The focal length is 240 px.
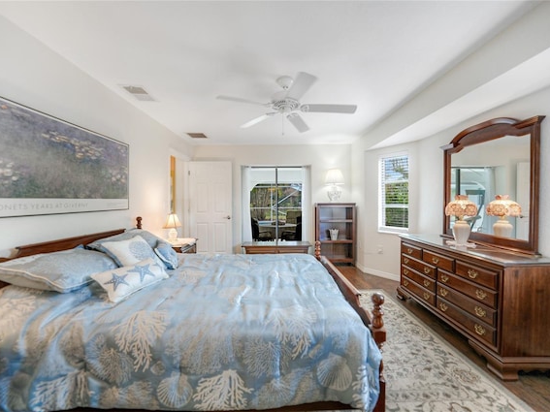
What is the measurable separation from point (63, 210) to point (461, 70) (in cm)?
370

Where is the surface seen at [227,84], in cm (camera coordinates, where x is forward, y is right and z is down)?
(251, -50, -128)

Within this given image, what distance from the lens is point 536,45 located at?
1560mm

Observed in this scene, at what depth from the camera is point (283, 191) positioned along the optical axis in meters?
5.43

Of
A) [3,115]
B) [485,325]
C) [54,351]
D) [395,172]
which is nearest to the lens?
[54,351]

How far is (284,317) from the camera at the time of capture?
139 centimetres

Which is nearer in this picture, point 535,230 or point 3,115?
point 3,115

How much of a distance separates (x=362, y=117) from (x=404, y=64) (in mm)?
1419

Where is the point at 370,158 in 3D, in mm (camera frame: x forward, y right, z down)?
(4540, 1811, -904)

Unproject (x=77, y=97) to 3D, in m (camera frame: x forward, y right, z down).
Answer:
(2.19, -1.82, -1.00)

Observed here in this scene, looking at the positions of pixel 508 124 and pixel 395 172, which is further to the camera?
pixel 395 172

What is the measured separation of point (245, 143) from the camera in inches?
201

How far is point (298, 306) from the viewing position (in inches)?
59.6

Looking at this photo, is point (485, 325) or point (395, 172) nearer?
point (485, 325)

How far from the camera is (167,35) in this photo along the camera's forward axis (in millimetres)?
1798

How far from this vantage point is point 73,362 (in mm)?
1257

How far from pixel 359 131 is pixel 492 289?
311cm

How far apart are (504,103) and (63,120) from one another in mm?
4082

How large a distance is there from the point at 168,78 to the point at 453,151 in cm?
342

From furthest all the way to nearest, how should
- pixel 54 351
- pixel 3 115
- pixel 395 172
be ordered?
pixel 395 172 → pixel 3 115 → pixel 54 351

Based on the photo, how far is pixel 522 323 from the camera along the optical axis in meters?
1.85

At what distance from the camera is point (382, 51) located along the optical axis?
1.99 meters

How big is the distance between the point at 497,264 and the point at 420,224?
78.5 inches
